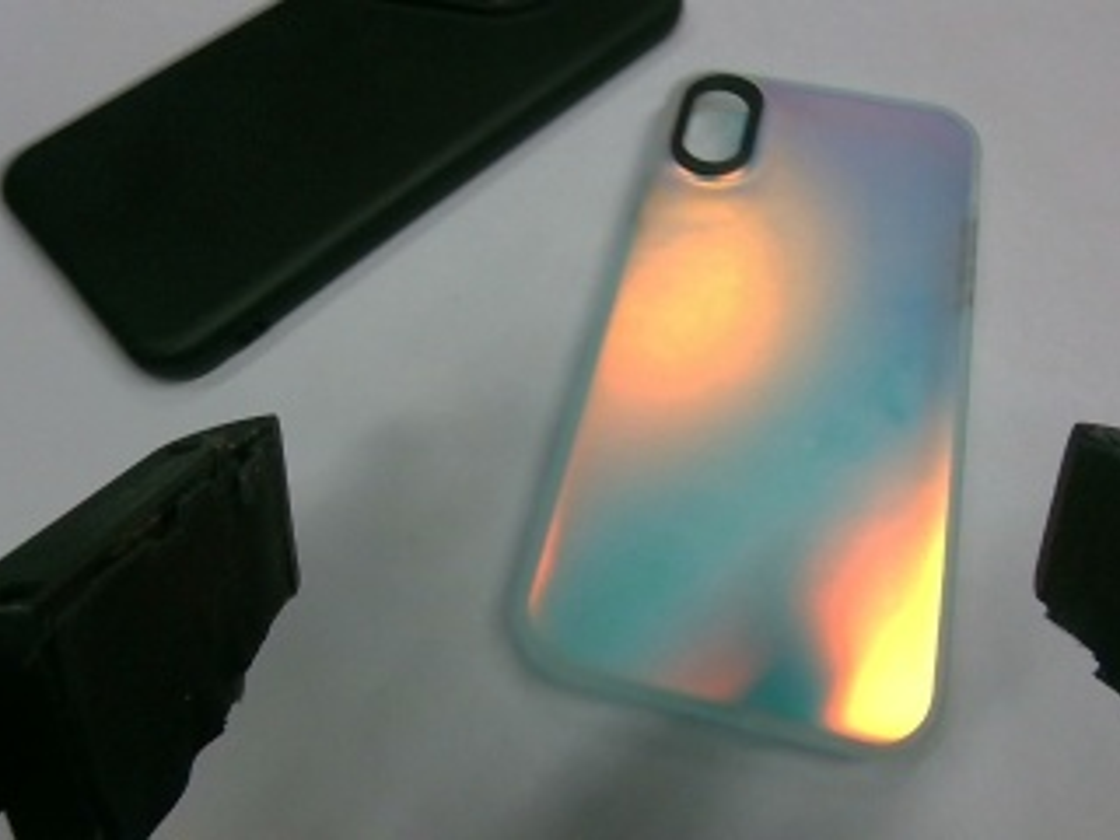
- depth reading for the phone at <215, 190> (inches): 6.6
- the iridescent case at <736, 572>_width (inches): 3.1
- the iridescent case at <736, 572> range from camera (inches): 5.6
